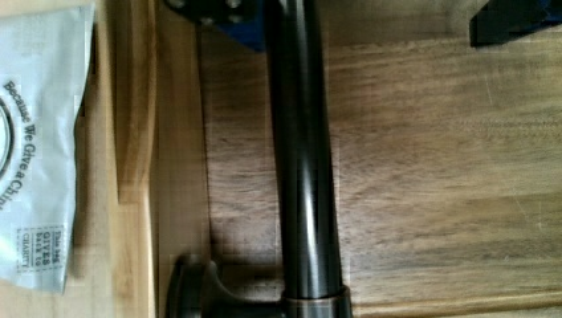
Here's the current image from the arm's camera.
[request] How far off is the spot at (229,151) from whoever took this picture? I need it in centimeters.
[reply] 21.8 cm
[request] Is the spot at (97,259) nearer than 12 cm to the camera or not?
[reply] nope
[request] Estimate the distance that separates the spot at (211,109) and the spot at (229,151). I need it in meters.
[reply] 0.025 m
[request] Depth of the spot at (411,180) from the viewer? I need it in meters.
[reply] 0.216 m
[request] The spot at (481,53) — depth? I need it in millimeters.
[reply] 219 mm
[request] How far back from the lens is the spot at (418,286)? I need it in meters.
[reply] 0.214 m
